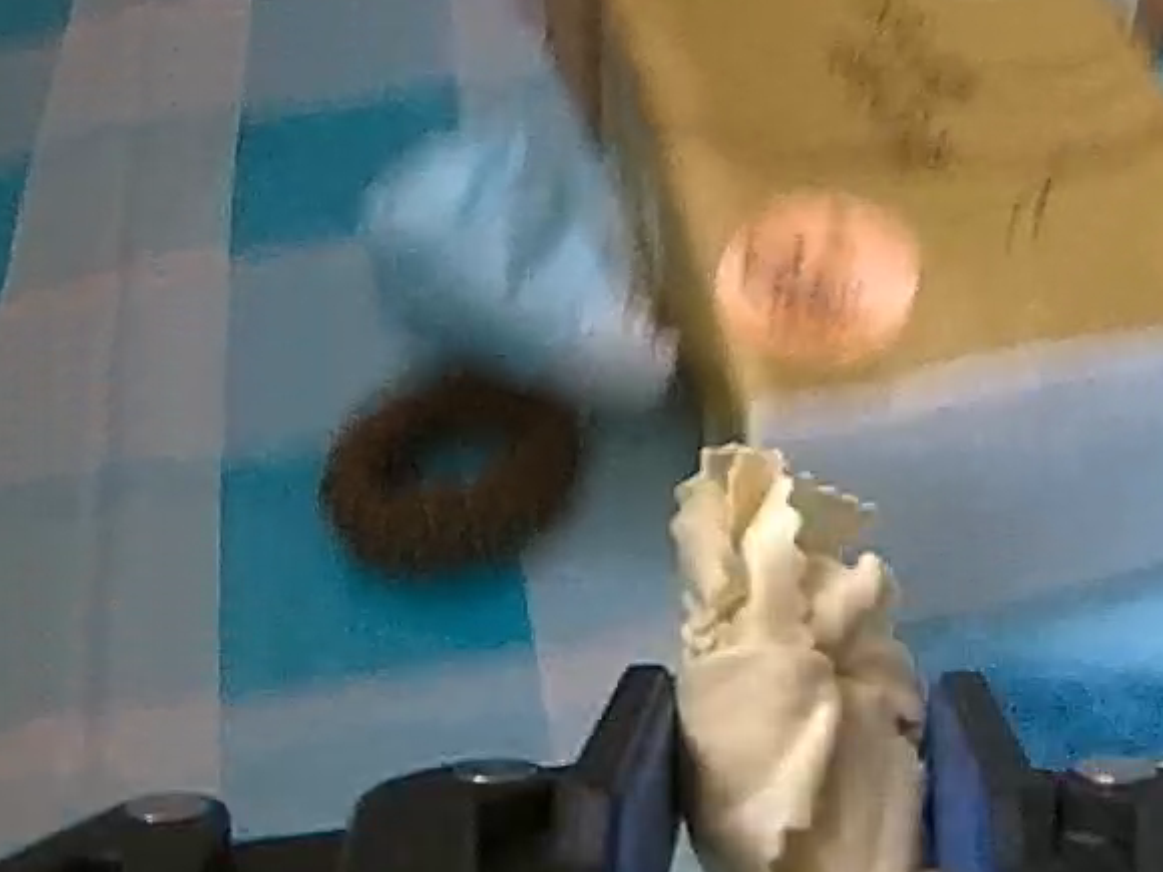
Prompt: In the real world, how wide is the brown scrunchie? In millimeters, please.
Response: 48

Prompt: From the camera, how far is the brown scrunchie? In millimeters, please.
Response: 250

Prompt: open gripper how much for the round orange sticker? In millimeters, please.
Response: 29

